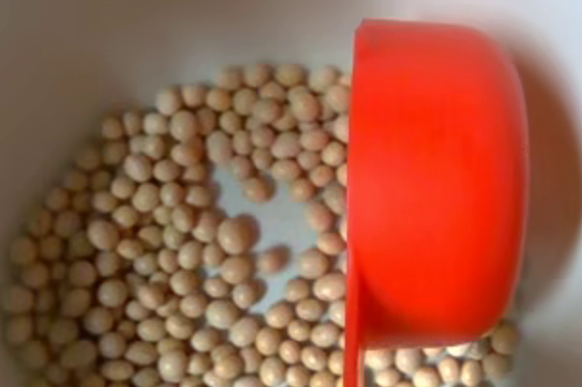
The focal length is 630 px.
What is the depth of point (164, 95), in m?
0.15
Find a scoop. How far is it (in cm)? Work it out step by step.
Position in the image: (436, 122)
Endpoints: (350, 249), (519, 252)
Size in the image = sqrt((519 - 350)^2 + (252 - 249)^2) = 169 px
Actual size ≈ 3.0 cm
Depth = focal length * actual size / size in the image = 630 * 3.0 / 169 = 11.2 cm
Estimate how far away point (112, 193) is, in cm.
15.2
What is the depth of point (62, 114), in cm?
14.1
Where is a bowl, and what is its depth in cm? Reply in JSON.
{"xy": [60, 8], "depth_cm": 12.1}
